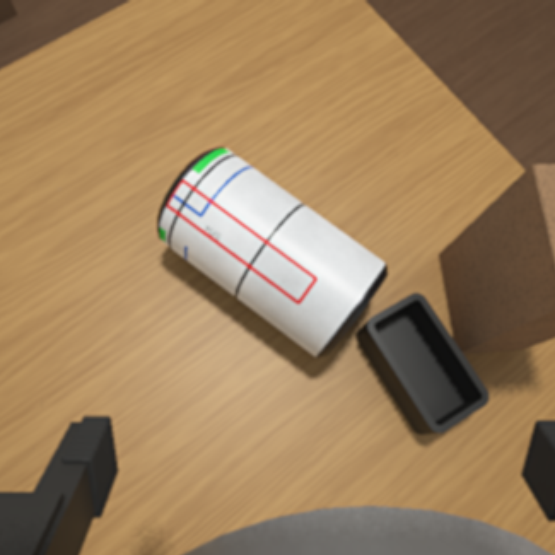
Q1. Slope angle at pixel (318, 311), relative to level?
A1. 38°.

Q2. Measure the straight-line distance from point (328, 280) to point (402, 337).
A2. 0.09 metres.

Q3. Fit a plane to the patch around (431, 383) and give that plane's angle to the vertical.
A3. 90°.

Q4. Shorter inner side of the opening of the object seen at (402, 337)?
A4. 0.03 metres.

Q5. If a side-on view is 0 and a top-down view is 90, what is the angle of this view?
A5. 71°.

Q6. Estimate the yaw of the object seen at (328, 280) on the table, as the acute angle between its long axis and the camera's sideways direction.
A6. 37°.

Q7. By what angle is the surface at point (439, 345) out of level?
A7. 87°.

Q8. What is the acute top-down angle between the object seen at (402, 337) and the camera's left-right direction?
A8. 59°.

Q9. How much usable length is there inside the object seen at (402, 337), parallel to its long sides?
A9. 0.07 metres.

